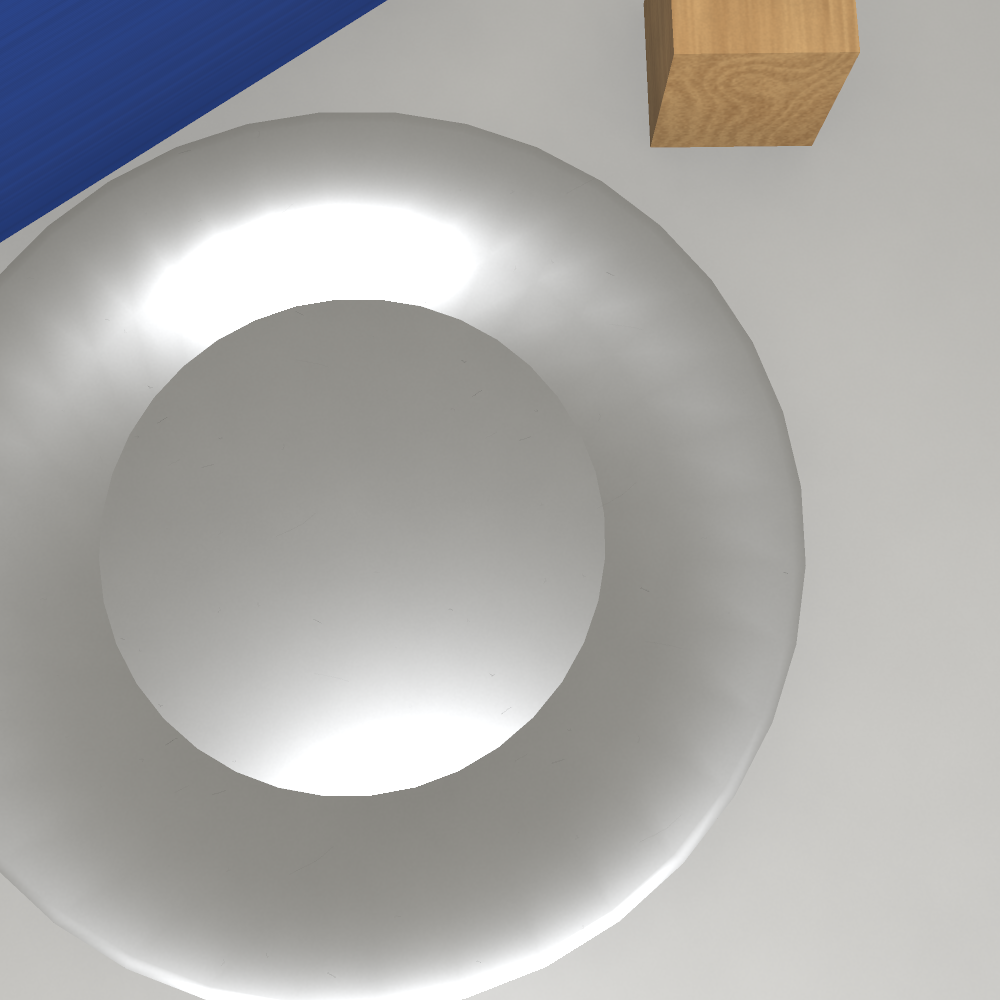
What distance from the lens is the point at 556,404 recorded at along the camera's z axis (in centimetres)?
32.1

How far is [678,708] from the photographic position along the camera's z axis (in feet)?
0.970

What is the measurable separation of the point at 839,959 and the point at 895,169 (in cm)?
21.4

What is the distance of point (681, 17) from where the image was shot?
0.299m

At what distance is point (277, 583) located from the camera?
310 millimetres

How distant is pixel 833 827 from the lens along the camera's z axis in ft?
0.990

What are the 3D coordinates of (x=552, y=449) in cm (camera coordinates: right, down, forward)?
(1.4, -1.3, 31.9)

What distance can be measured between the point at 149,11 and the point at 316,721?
0.180m

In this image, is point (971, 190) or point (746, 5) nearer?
point (746, 5)

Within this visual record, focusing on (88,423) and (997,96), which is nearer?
(88,423)

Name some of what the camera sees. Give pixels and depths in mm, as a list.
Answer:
- cube [745,69]: 304 mm

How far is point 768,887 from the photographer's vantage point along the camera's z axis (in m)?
0.299

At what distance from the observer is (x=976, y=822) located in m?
0.302

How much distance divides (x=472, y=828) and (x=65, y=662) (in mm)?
110

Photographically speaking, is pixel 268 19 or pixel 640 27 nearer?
pixel 268 19

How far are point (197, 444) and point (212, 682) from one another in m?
0.063

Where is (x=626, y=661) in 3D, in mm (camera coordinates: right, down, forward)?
(32, 41, 303)

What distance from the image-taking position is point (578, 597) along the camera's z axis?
0.310 meters
